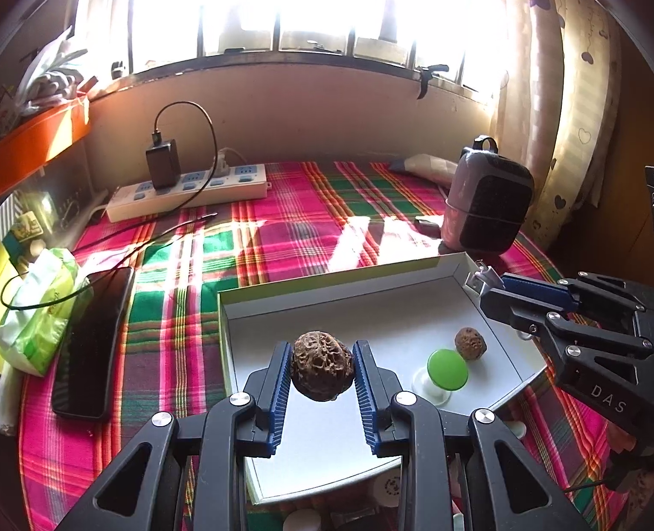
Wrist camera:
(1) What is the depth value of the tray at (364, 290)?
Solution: Approx. 23.4 cm
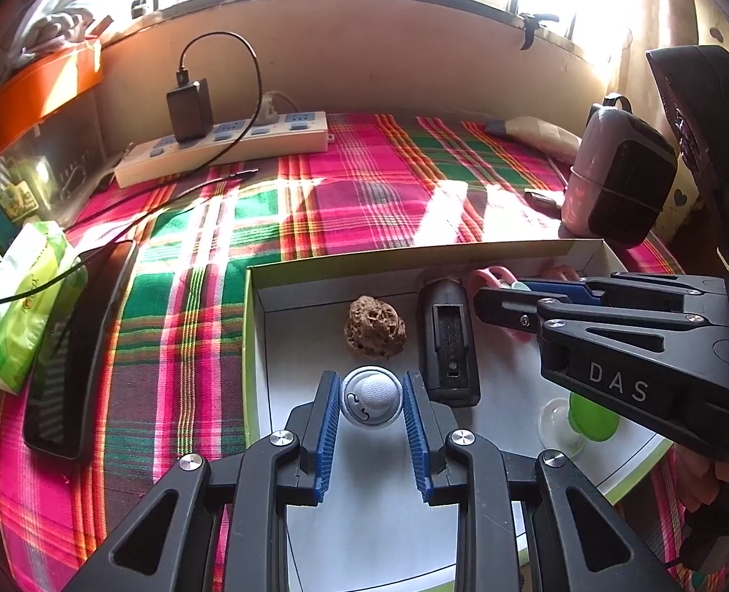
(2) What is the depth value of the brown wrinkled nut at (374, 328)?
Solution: Approx. 12.6 cm
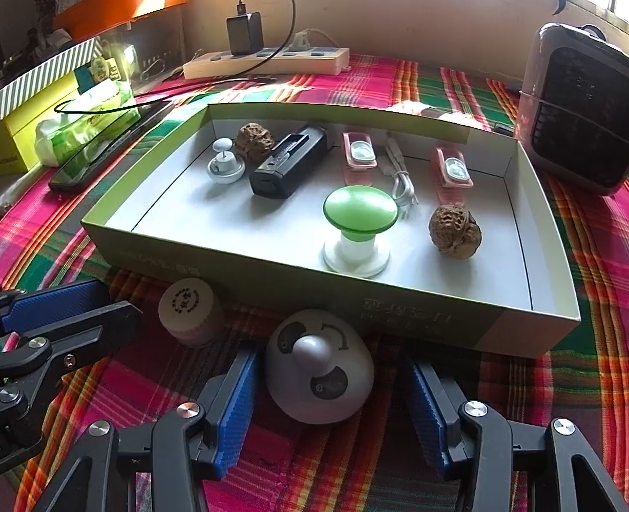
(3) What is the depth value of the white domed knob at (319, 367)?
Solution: Approx. 9.8 cm
